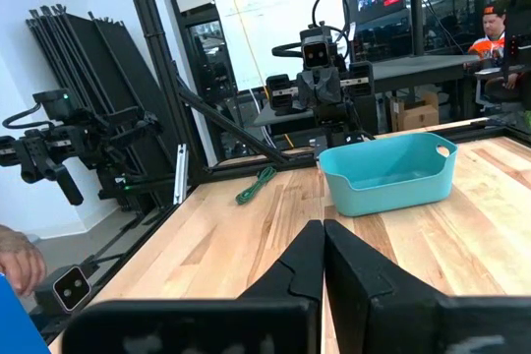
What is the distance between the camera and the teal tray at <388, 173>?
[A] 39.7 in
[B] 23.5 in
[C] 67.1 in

B

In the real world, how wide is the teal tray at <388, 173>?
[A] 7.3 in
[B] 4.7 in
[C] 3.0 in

A

